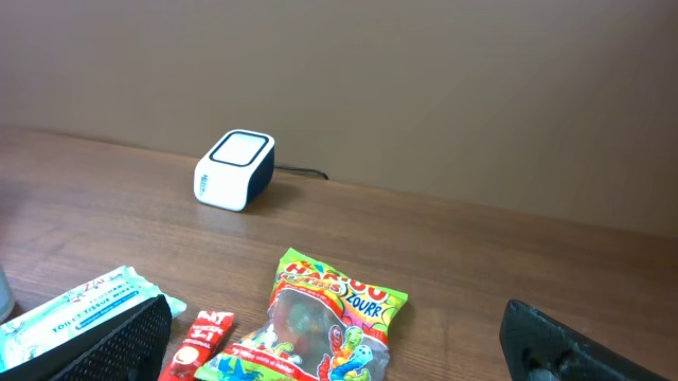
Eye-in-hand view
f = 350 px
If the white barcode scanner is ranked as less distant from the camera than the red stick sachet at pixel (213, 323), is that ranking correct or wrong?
wrong
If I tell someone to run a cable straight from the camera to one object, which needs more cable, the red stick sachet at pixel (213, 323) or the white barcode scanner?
the white barcode scanner
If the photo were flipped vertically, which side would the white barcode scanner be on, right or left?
left
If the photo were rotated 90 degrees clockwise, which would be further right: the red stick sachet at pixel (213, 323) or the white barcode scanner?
the white barcode scanner
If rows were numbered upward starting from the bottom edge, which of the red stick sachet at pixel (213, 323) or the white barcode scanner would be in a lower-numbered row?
the red stick sachet
